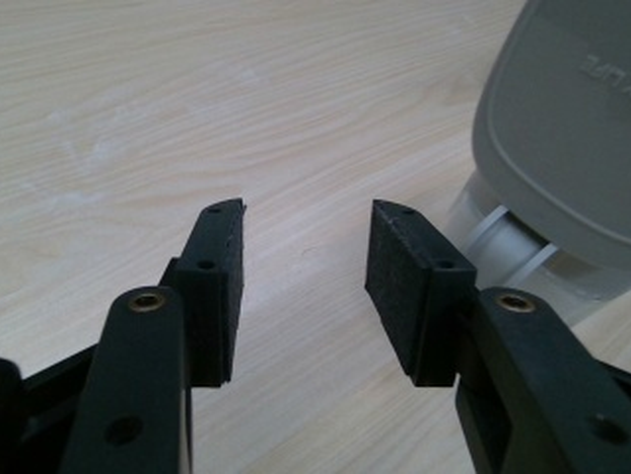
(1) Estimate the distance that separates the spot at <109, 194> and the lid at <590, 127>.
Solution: 225 mm
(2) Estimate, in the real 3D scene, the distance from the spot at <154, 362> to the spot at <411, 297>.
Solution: 51 mm
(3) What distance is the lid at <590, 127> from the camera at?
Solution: 119 mm
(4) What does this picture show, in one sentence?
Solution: An open black gripper over a light wood-grain surface, with a grey-lidded clear container partly in view on the right.
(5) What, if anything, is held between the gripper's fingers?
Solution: Nothing; the gripper is empty.
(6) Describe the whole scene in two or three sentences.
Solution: A black two-fingered gripper is held open above a pale wood-grain surface. To the right, partly cut off by the frame, is a clear container with a grey lid that has raised lettering on it. The rest of the surface in view is bare.
